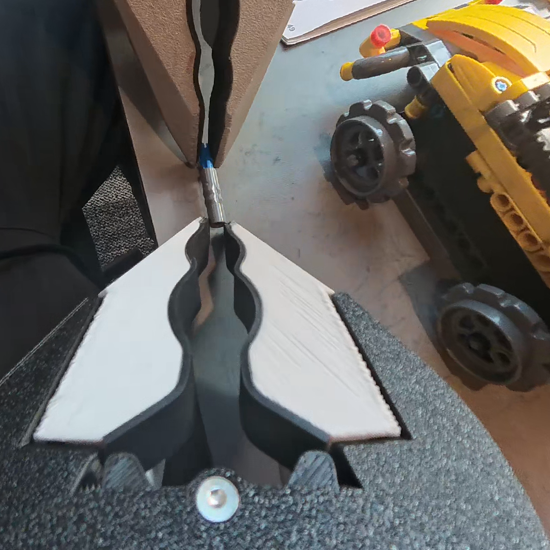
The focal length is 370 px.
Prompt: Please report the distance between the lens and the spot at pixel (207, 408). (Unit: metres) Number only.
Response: 0.136

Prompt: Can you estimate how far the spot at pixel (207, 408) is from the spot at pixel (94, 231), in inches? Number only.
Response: 30.3

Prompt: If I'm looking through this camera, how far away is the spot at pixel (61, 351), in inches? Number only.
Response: 2.9

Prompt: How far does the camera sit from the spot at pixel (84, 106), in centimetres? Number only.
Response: 29.0

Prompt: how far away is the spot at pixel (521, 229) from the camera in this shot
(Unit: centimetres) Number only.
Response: 14.3

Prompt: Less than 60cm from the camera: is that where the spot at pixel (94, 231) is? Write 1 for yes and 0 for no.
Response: 0

